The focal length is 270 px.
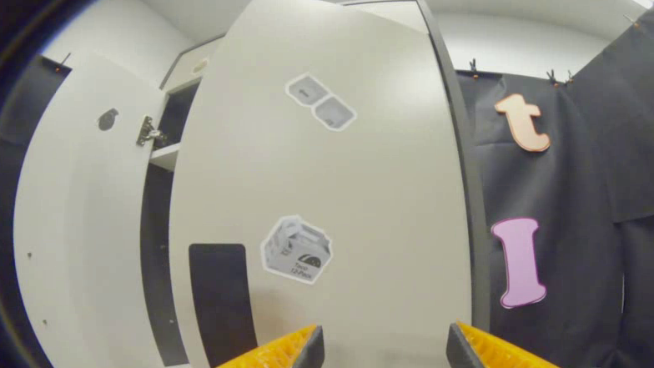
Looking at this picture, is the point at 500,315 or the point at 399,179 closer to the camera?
the point at 399,179

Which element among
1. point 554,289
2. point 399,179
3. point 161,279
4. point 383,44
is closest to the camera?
point 399,179

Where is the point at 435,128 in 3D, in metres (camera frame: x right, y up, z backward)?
(0.112, 0.071, -0.264)

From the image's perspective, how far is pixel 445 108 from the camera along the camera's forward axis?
27.4 centimetres

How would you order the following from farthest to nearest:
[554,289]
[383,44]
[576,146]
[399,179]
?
[576,146] > [554,289] > [383,44] > [399,179]

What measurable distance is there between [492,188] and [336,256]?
696mm

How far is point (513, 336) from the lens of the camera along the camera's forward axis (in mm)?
530

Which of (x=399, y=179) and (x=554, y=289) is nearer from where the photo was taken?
(x=399, y=179)

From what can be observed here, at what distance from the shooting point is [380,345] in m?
0.19

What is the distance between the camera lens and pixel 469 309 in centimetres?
19.8

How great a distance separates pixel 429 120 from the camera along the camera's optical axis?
0.877 feet

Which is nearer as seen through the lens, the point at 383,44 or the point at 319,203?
the point at 319,203

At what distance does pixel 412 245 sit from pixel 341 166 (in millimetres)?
105

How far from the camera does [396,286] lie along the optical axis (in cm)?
21.0

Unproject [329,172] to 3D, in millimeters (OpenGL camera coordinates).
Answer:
(2, 12, -246)

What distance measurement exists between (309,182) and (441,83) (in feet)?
0.69

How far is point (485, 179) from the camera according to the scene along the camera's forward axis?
28.40 inches

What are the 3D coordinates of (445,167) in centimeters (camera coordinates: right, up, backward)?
(11.7, 2.2, -24.8)

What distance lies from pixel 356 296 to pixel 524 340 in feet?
2.54

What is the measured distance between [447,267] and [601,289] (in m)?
0.89

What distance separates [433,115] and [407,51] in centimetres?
12.5

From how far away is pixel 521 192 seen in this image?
67.8 cm

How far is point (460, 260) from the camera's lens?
216 millimetres
